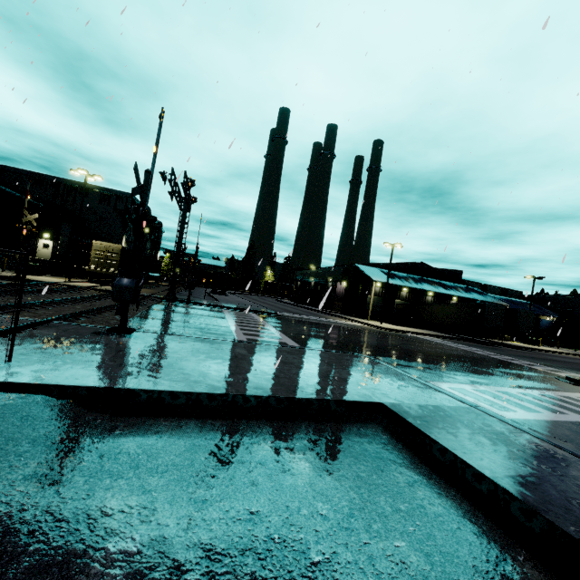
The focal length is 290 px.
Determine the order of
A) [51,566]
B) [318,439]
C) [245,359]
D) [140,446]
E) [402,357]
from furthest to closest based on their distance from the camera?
[402,357], [245,359], [318,439], [140,446], [51,566]

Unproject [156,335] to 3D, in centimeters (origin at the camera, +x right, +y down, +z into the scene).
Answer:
(-428, 147, 929)

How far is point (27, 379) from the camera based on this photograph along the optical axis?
4.64m

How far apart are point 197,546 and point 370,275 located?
3957 centimetres

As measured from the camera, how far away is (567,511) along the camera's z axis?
3385 millimetres

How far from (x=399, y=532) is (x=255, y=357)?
225 inches

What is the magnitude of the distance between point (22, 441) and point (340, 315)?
37.6 m

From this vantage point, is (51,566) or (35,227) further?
(35,227)

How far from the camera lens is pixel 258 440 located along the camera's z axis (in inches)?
188

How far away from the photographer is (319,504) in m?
3.53

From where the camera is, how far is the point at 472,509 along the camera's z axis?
153 inches

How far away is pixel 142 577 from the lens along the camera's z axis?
237cm

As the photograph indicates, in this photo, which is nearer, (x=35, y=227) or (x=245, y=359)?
(x=245, y=359)

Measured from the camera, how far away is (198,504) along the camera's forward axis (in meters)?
3.23

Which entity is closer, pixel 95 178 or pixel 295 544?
pixel 295 544

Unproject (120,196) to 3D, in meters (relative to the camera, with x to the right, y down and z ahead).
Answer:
(-31.36, -17.40, 53.81)

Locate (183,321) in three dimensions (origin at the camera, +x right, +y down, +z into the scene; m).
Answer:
(-5.48, 1.61, 14.93)

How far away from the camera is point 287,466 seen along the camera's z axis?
4.20 metres

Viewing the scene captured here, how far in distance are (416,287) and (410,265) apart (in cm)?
782

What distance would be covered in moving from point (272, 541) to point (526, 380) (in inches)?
610

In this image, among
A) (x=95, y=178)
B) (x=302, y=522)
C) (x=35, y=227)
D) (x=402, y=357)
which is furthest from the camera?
(x=35, y=227)

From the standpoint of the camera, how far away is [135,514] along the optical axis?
2926 mm

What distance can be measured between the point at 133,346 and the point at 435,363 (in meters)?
13.0
